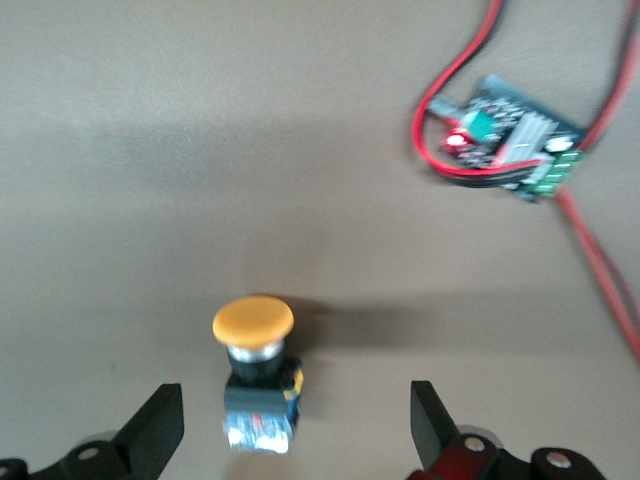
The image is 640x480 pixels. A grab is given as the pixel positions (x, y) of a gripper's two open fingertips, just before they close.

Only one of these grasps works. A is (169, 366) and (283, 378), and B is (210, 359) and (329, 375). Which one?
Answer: B

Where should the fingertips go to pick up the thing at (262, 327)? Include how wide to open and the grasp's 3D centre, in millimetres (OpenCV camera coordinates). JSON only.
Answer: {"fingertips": [[215, 364], [321, 367]], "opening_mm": 60, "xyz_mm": [-30, 66, 212]}

